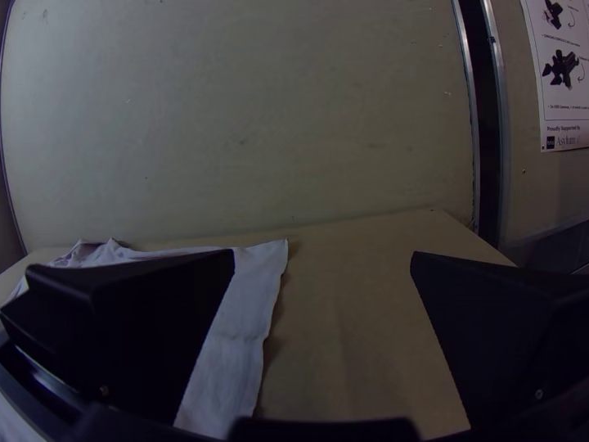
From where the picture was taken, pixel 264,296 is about 35 centimeters away.
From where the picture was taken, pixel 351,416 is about 17 centimeters away.
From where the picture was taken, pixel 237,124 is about 53 centimeters away.
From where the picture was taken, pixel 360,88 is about 49 centimeters away.
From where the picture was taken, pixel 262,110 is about 52 centimeters away.
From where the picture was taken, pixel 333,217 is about 58 centimeters away.
